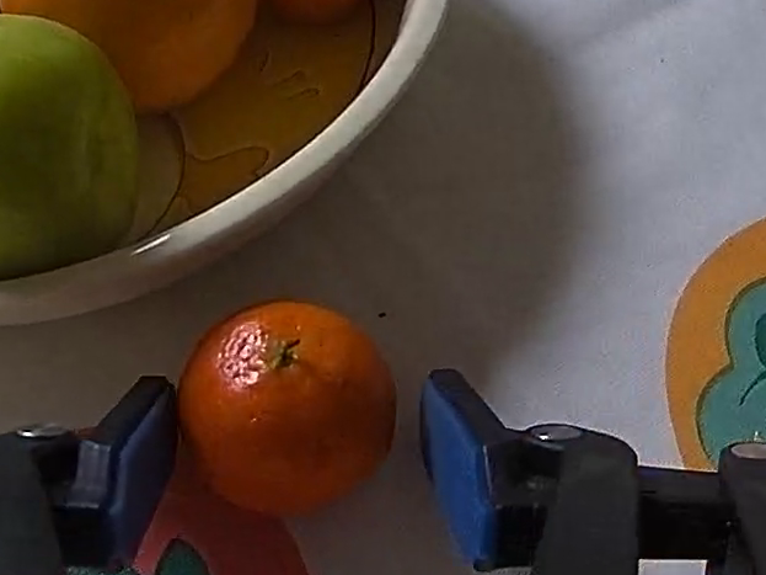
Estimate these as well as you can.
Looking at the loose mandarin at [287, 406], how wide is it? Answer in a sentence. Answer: The breadth of the loose mandarin at [287, 406] is about 35 mm.
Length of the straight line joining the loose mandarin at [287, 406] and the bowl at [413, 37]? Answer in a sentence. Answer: The loose mandarin at [287, 406] and the bowl at [413, 37] sit about 81 mm from each other.
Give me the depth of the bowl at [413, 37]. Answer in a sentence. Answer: The camera is separated from the bowl at [413, 37] by 183 mm.
